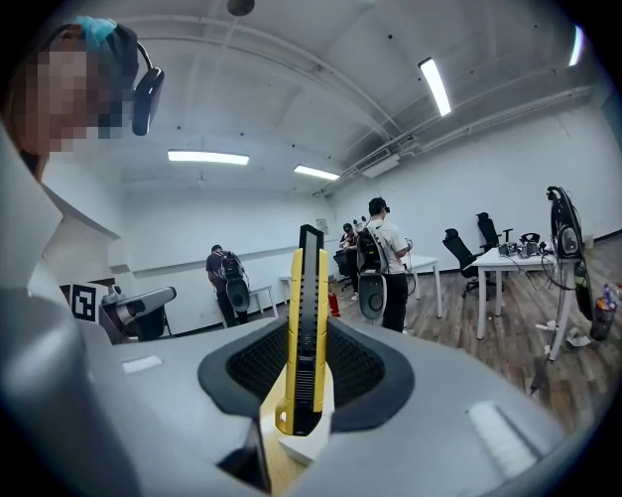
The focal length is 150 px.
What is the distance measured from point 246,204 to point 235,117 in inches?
72.45

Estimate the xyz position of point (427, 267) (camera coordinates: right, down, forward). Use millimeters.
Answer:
(1288, 217, 1419)

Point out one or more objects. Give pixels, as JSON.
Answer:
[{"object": "knife", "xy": [307, 322]}]

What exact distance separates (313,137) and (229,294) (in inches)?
115.89

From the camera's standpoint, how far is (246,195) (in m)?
3.17

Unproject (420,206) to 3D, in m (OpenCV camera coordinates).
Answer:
(2.331, -0.876, 2.718)

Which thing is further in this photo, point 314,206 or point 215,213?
point 314,206

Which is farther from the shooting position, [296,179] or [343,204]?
[343,204]

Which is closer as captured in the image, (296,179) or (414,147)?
(414,147)

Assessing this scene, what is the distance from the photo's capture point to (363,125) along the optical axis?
224.2 cm

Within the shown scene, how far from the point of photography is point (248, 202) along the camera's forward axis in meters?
3.19

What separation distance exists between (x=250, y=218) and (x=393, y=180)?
11.149 feet

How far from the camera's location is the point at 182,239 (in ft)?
7.66

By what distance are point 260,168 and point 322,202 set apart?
86.31 inches

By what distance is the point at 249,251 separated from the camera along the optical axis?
10.220 feet

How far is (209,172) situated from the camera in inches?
94.26

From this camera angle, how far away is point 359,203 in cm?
383.6

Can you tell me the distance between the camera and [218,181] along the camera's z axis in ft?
8.86
